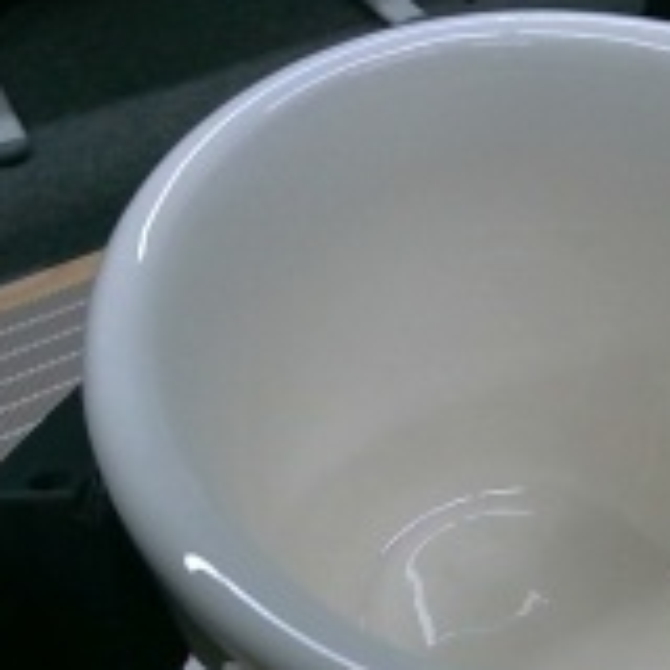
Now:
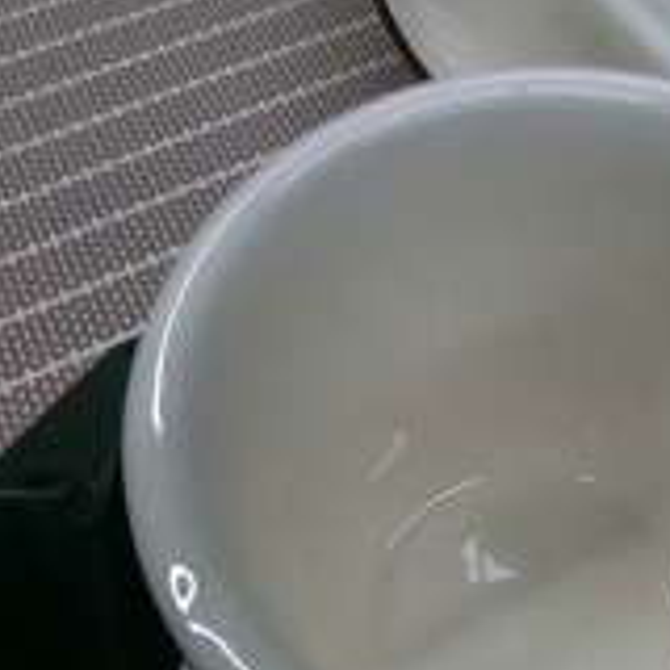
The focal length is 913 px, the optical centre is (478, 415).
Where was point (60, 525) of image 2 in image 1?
on the gripper
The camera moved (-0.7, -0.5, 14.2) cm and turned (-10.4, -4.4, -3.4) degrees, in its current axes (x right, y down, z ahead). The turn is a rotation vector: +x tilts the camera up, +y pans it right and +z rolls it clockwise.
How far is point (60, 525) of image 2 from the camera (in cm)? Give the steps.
In image 1: it moves with the camera, so can't triangulate
Depth ≈ 7.1 cm
